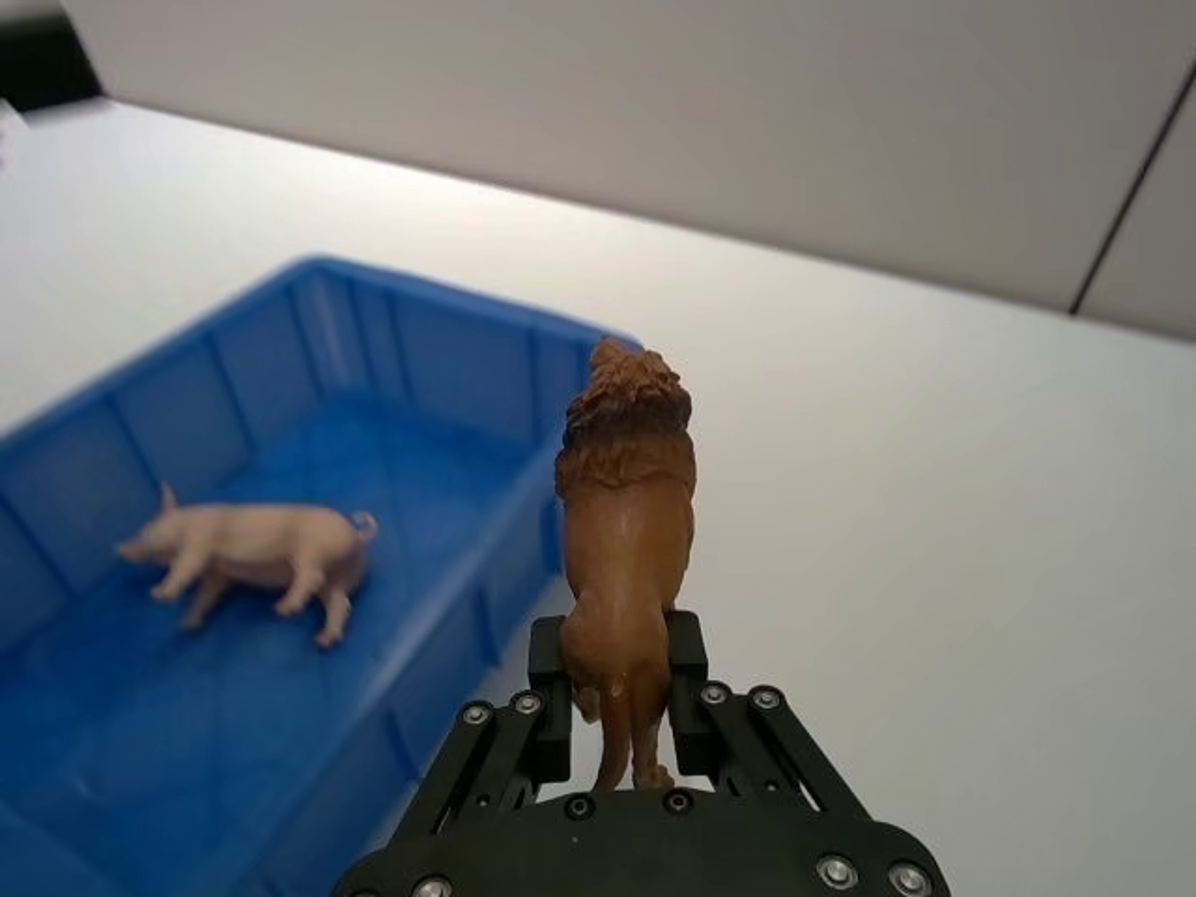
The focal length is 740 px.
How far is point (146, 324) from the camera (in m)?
0.435
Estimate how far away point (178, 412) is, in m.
0.300
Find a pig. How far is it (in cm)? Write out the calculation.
Position in the image: (253, 550)
Edges: (120, 548), (359, 581)
Apparent span = sqrt((359 - 120)^2 + (581 - 548)^2) = 241 px
Actual span: about 9.0 cm
Depth = focal length * actual span / apparent span = 740 * 9.0 / 241 = 27.6 cm
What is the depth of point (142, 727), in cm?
24.7
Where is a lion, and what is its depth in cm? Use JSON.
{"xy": [625, 542], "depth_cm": 15.8}
